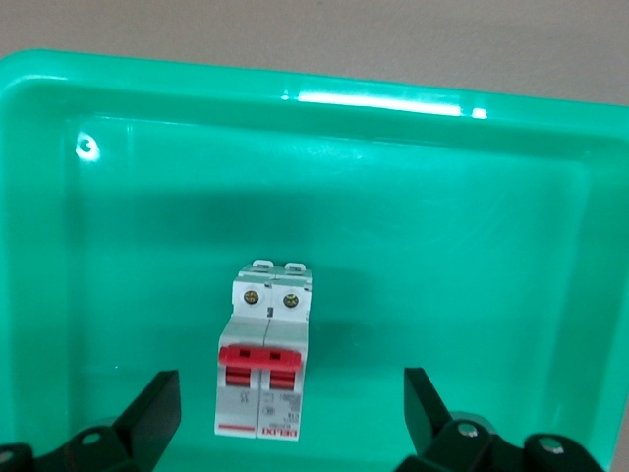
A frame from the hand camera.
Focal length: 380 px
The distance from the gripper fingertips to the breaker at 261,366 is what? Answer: Approximately 2.3cm
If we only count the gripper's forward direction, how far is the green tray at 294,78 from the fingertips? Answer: Approximately 1.5cm
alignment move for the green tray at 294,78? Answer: Right by 0.1cm; up by 12.8cm
